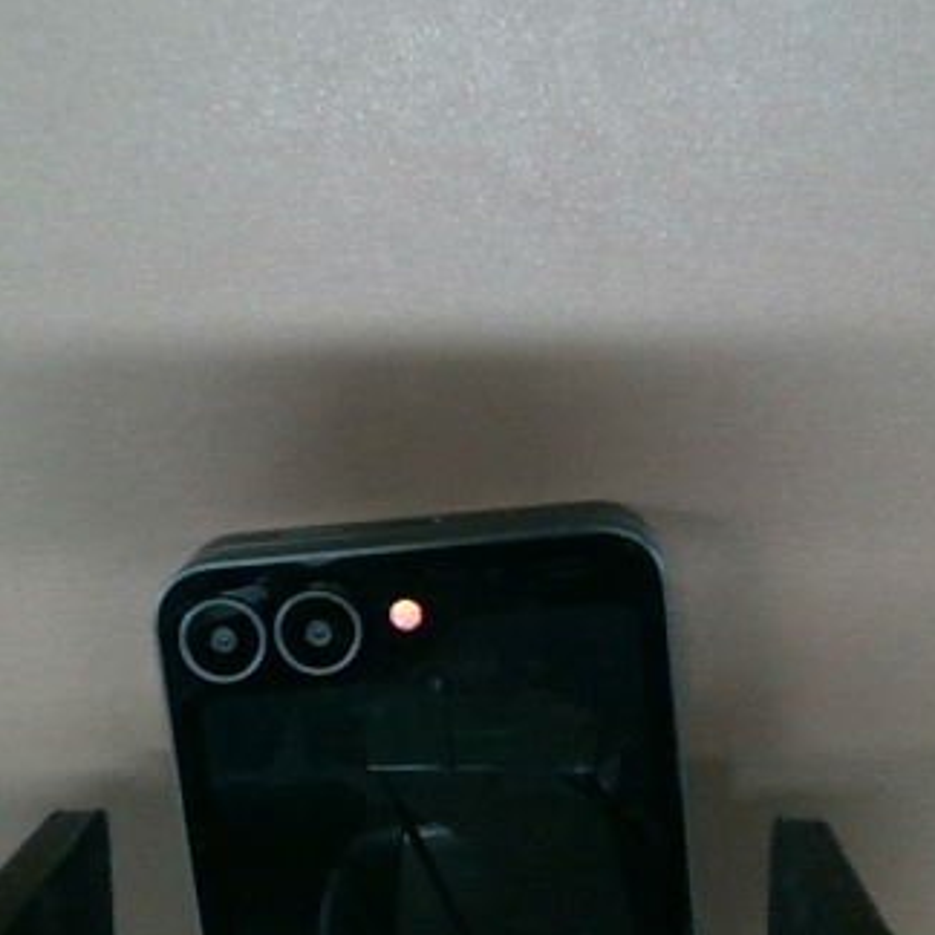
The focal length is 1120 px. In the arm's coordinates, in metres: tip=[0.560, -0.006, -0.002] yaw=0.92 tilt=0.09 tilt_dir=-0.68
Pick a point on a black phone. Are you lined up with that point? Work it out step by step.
Black phone: pixel (425, 708)
Going straight down, the gripper lands at: (443, 842)
Error right in the image: about -0.001 m
Error up in the image: about 0.027 m
Image right, in the arm's axes = (cos(yaw), sin(yaw)) = (cos(0.92), sin(0.92)) = (0.606, 0.796)
Image up, in the arm's axes = (-sin(yaw), cos(yaw)) = (-0.796, 0.606)
Move = error right * image right + error up * image up = -0.001 * (0.606, 0.796) + 0.027 * (-0.796, 0.606) = (-0.022, 0.016) m
New position = tip + move = (0.560, -0.006) + (-0.022, 0.016) = (0.538, 0.010) m
Distance to move = sqrt((-0.022)^2 + 0.016^2) = 0.027 m
Lined up (within 0.02 m)? 0.027 >= 0.02, so no
